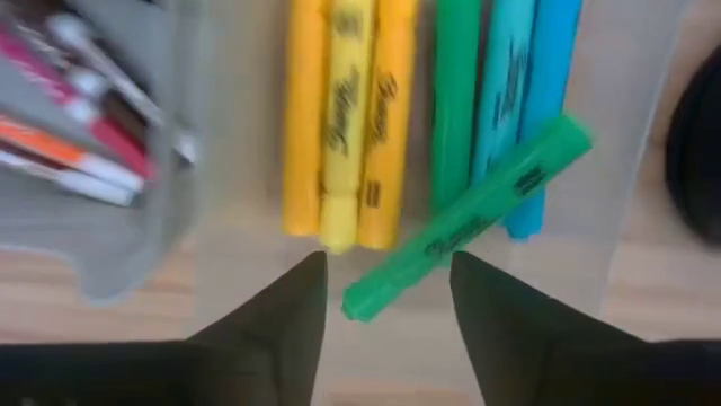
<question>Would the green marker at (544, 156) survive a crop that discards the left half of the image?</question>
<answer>Yes</answer>
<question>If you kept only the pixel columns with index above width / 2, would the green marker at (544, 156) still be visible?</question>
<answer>Yes</answer>
